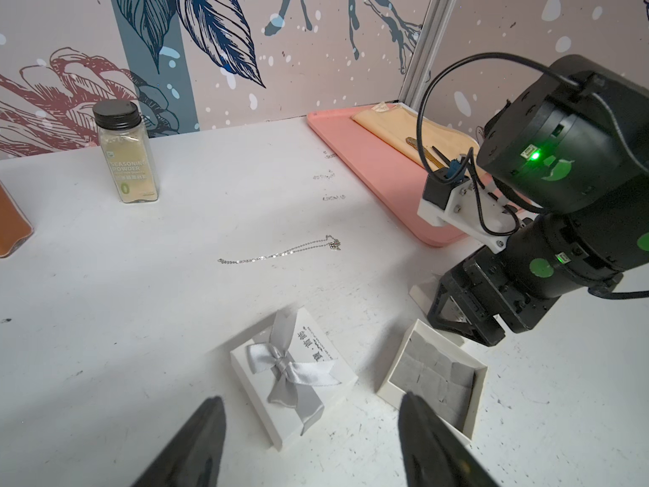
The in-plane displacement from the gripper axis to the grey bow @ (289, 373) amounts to 1.7 cm left and 8.8 cm down.
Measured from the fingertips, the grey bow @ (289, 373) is 12.6 cm away.
